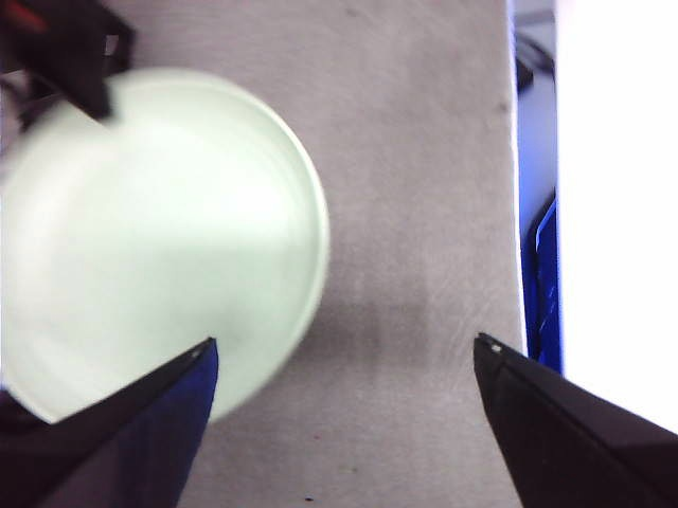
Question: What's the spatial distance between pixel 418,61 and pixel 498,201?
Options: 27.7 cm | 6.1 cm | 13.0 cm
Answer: 13.0 cm

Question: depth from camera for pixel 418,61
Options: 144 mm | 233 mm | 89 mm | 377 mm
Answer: 377 mm

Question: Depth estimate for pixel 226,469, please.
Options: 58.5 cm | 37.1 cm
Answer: 37.1 cm

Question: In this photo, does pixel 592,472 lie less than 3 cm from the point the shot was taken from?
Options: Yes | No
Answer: No

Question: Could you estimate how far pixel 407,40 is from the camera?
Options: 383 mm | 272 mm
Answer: 383 mm

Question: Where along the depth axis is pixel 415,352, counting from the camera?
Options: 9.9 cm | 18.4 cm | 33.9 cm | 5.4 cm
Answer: 33.9 cm

